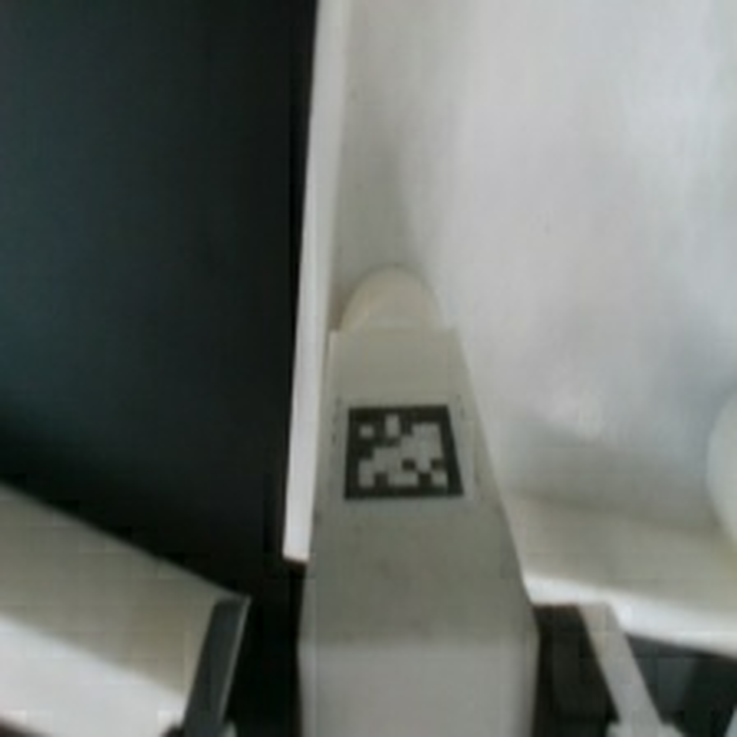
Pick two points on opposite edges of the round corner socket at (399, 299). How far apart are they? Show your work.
Actual size ≈ 2.4 cm
Edges: (349, 301), (431, 298)
Size in the image = sqrt((431 - 349)^2 + (301 - 298)^2) = 82 px
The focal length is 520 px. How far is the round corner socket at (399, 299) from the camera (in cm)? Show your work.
Depth = focal length * actual size / size in the image = 520 * 2.4 / 82 = 15.2 cm
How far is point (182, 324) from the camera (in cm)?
15.5
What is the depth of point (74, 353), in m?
0.16
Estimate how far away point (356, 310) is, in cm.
15.0
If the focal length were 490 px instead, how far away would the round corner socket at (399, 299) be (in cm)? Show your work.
Depth = focal length * actual size / size in the image = 490 * 2.4 / 82 = 14.3 cm
